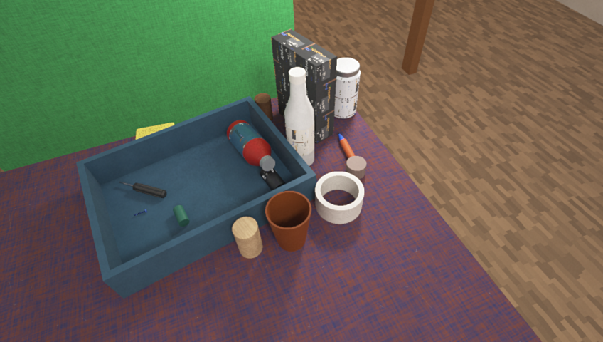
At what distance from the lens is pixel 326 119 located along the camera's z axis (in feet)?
2.58

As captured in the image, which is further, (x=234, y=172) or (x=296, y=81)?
(x=234, y=172)

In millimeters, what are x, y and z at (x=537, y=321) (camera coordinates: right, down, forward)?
(977, 623, 1407)

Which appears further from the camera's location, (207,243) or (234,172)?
(234,172)

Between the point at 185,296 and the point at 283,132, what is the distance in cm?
43.9

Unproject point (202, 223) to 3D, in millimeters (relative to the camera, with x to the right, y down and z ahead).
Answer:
(-199, 105, 683)

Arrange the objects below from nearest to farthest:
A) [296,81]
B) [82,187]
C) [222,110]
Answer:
[296,81] → [82,187] → [222,110]

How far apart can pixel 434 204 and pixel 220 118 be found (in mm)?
1369

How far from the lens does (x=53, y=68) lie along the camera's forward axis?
99.6 centimetres

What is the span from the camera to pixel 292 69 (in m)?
0.62

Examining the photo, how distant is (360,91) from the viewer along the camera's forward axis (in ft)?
8.06

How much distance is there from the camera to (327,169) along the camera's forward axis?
0.77 meters

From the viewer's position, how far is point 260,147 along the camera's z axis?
2.333 feet

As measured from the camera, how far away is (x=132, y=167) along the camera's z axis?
2.532 ft

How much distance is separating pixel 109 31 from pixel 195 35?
0.24 m

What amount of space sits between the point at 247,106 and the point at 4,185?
1.895 feet

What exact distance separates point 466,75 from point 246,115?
2.25m

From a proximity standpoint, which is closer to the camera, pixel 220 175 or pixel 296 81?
pixel 296 81

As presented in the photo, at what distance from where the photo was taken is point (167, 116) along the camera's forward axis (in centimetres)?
125.1

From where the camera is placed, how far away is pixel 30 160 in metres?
1.17

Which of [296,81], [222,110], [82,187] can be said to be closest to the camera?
[296,81]

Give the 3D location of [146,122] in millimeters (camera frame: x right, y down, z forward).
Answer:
(-565, -177, 1234)

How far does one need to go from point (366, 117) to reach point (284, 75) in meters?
1.57
